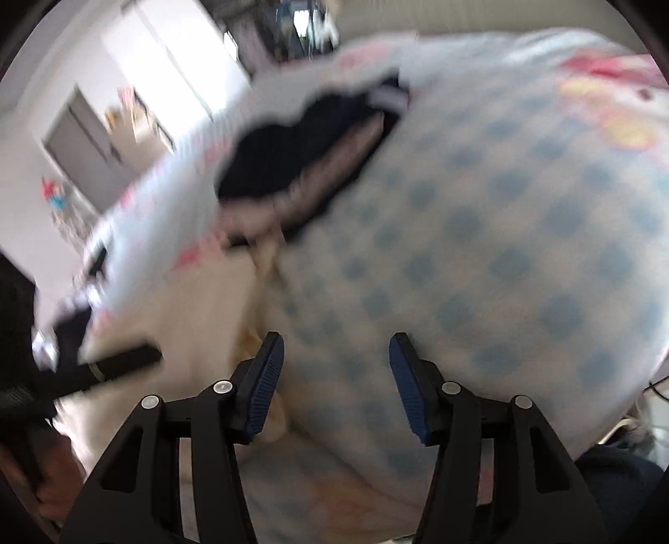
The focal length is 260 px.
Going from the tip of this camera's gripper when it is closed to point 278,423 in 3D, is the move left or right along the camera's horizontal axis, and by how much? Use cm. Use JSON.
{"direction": "left", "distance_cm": 3.2}

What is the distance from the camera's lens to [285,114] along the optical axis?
0.505 meters

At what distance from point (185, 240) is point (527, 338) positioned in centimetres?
44.5

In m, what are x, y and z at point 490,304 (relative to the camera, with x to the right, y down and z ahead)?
(0.068, 0.014, 0.096)

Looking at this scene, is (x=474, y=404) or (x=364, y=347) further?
(x=364, y=347)

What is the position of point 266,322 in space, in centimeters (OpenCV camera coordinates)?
(-4.7, 3.5, 18.0)

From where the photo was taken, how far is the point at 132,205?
866 mm

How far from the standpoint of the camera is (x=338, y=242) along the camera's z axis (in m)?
0.188

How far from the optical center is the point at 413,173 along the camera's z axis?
0.161m

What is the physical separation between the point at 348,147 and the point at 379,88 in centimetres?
7.5

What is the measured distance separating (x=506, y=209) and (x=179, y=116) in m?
2.297

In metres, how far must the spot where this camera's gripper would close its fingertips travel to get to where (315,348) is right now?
0.024

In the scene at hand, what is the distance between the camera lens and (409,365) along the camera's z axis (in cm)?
9.2

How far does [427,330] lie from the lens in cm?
11.4

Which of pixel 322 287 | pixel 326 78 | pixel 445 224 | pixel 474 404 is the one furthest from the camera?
pixel 326 78

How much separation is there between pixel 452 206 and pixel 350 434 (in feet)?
0.434

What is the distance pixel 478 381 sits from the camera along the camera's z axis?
0.088m

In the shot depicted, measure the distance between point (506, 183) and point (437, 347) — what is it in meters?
0.091

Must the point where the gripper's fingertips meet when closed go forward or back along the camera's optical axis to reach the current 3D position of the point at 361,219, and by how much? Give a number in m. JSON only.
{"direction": "forward", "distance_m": 0.054}

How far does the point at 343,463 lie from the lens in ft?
0.352

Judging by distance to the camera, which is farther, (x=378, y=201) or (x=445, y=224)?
(x=378, y=201)

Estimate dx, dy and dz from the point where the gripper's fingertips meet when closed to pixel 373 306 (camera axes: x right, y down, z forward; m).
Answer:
(0.021, -0.018, 0.011)

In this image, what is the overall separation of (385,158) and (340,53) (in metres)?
0.666

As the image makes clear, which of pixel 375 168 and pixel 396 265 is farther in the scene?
pixel 375 168

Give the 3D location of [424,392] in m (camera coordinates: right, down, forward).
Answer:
(0.031, 0.041, 0.077)

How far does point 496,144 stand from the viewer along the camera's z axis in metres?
0.117

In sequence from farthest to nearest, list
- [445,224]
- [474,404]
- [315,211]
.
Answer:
[315,211] → [445,224] → [474,404]
